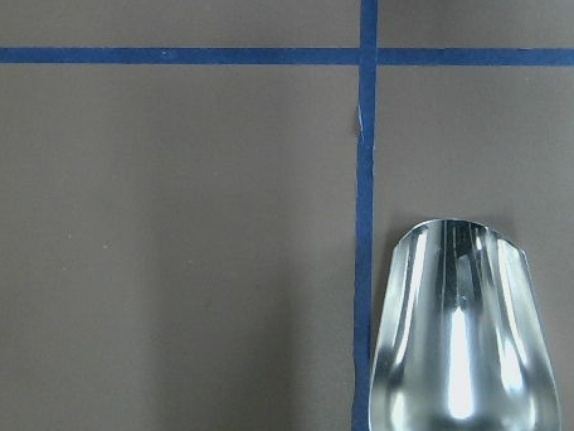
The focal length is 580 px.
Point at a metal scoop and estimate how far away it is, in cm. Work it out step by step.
Location: (462, 372)
Edges: (379, 330), (540, 330)
Span in the image = 540 - 379 = 161 px
True span ≈ 8.7 cm
Distance = focal length * true span / span in the image = 580 * 8.7 / 161 = 31.3 cm
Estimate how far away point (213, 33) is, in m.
0.350
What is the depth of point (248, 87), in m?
0.348
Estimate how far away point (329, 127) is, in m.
0.344
